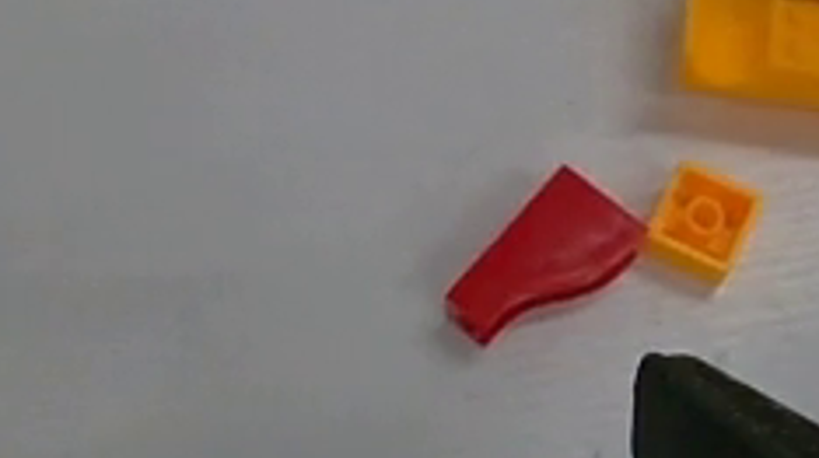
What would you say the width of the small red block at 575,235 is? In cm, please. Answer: 1.7
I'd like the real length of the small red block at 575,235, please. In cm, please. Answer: 3.3
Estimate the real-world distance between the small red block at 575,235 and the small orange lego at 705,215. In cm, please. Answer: 2.5
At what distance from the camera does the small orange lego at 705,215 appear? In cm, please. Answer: 24.1
